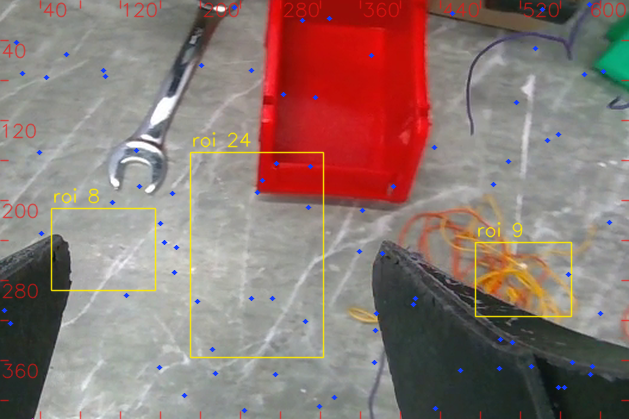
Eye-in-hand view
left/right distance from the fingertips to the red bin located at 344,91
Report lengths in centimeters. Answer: 9.4 cm right
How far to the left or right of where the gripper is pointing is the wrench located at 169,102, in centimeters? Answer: 6.0 cm left
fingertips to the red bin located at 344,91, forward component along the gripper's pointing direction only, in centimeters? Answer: 27.5 cm
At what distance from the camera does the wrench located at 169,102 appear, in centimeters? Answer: 44.8 cm
